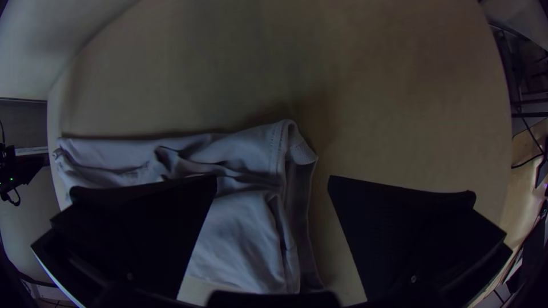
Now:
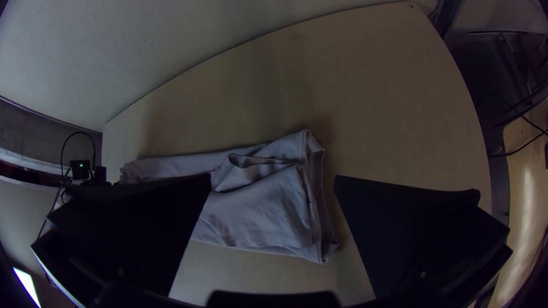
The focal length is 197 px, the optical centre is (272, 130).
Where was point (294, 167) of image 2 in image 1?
[260, 194]
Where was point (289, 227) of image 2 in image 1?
[253, 277]
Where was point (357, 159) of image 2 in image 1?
[371, 177]
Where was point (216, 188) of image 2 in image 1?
hidden
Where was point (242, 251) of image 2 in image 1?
[192, 276]
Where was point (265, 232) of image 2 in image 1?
[218, 270]
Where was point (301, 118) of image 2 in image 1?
[278, 91]
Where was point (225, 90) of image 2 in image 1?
[158, 38]
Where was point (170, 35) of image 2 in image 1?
out of view
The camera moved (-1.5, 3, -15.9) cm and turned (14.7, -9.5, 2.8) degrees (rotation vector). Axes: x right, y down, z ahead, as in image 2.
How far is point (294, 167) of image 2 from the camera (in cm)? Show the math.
Match in image 1: (260, 194)
Lens distortion: small
Without the rotation = (260, 194) rotated by (-14.7, 9.5, -2.8) degrees = (298, 257)
Parallax in y = 257 - 167 = 90 px
Pixels from centre = 257 - 130 = 127 px
Depth = (focal length × move down - pixels from centre × move ahead) / parallax = (197 × 3 - 127 × (-15.9)) / 90 = (591 - (-2019.3)) / 90 = 2610.3 / 90 = 29.0 cm
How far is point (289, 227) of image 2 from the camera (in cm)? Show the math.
Match in image 1: (253, 277)
Lens distortion: too large to triangulate
Depth ≈ 26.9 cm
